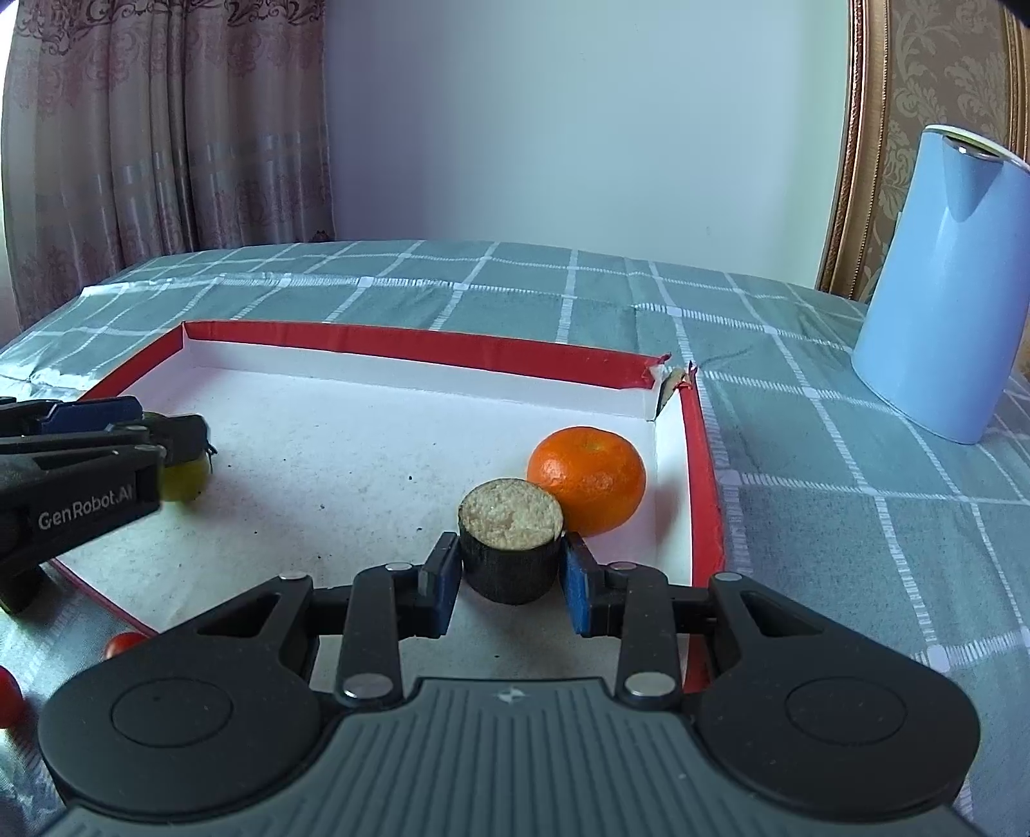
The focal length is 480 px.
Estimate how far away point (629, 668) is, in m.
0.061
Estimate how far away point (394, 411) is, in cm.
24.5
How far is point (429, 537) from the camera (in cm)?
18.1
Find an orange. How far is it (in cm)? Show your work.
Position in the image: (595, 475)
Edges: (556, 432), (625, 521)
Size in the image = sqrt((625 - 556)**2 + (521 - 432)**2) = 113 px
Physical size ~ 4.2 cm
Distance = focal length * physical size / size in the image = 480 * 4.2 / 113 = 17.8 cm
